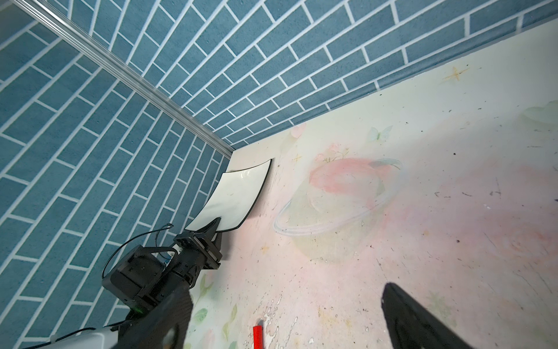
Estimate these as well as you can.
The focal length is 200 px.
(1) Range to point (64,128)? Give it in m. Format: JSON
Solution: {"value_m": 0.465}
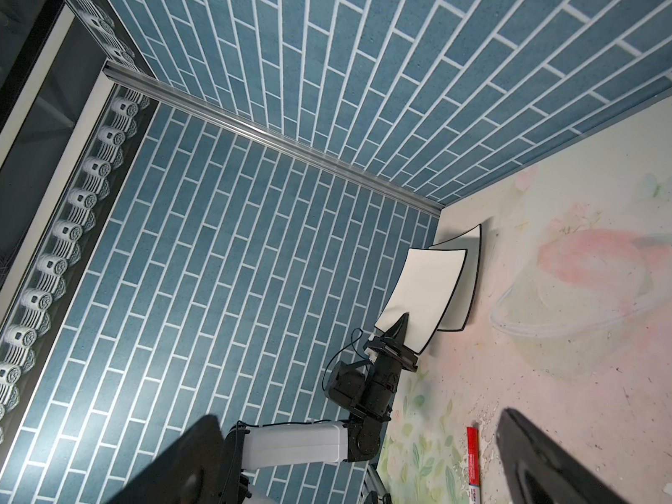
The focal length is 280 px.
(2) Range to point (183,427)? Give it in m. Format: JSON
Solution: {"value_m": 0.719}
